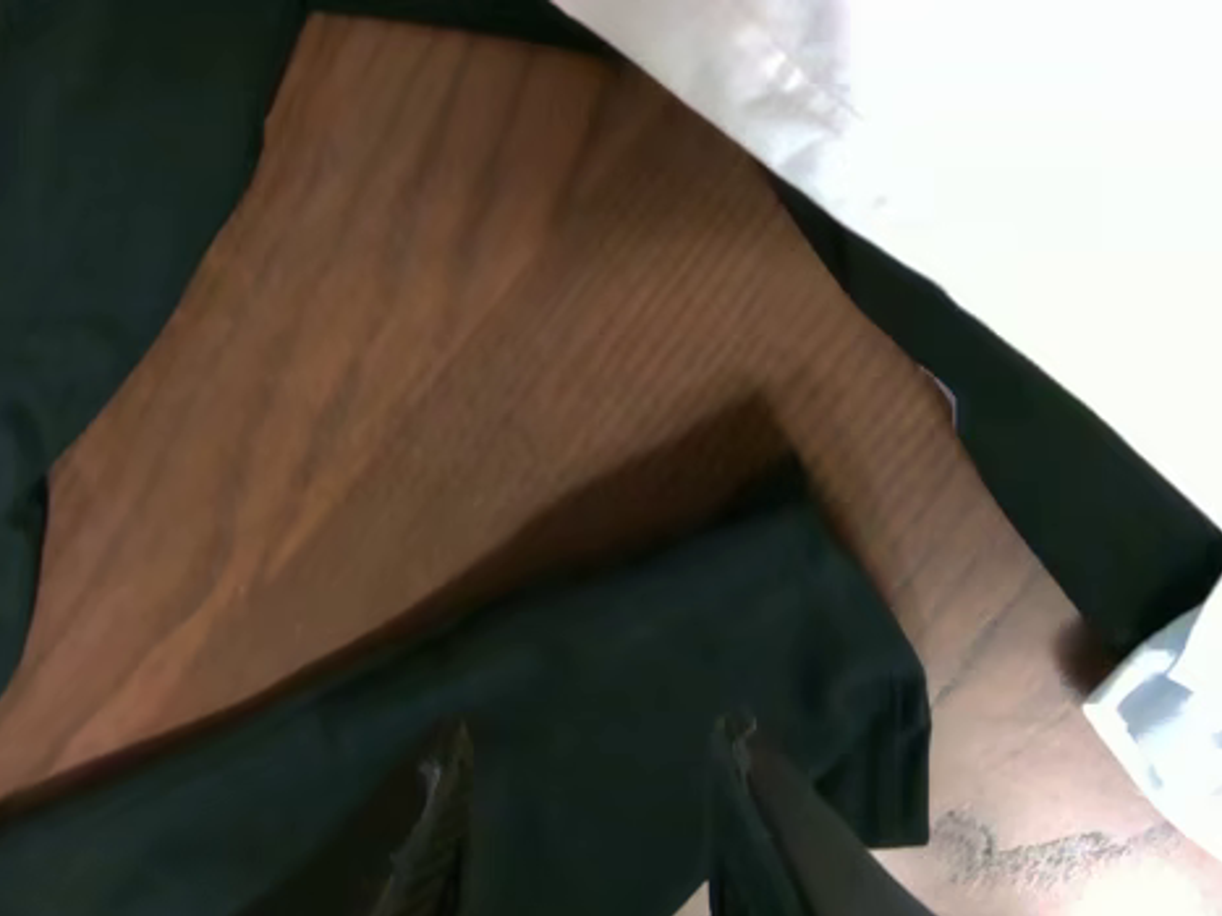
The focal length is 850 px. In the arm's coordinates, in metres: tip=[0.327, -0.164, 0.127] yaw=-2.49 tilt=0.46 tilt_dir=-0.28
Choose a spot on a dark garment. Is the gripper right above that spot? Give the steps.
Dark garment: pixel (590, 676)
Where the gripper would land: (737, 568)
Offset right in the image ≈ -0.040 m
Offset up in the image ≈ -0.033 m
Image right, in the arm's axes = (cos(yaw), sin(yaw)) = (cos(-2.49), sin(-2.49)) = (-0.795, -0.606)
Image up, in the arm's axes = (-sin(yaw), cos(yaw)) = (0.606, -0.795)
Move = offset right * image right + offset up * image up = -0.040 * (-0.795, -0.606) + (-0.033) * (0.606, -0.795) = (0.012, 0.050) m
New position = tip + move = (0.327, -0.164) + (0.012, 0.050) = (0.339, -0.114) m
Length of the move = sqrt(0.012^2 + 0.050^2) = 0.051 m
Lined up (within 0.02 m)? 0.051 >= 0.02, so no
